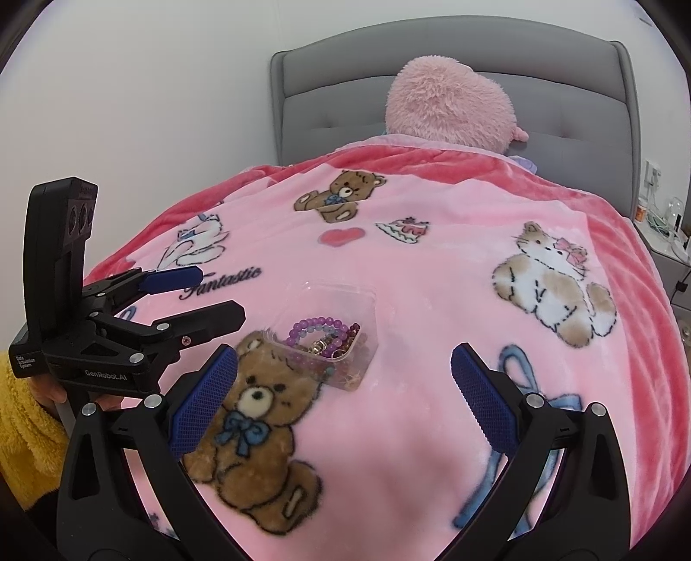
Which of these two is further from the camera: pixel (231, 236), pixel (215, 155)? pixel (215, 155)
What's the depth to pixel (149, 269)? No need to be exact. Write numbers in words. five hundred four millimetres
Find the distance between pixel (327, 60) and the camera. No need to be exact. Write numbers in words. eight hundred seventy-six millimetres
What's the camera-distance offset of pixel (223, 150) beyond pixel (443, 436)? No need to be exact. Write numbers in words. seven hundred ninety-eight millimetres
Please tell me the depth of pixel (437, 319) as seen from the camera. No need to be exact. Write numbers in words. two hundred ninety-three millimetres
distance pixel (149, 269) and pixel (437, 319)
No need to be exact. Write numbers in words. six hundred eight millimetres
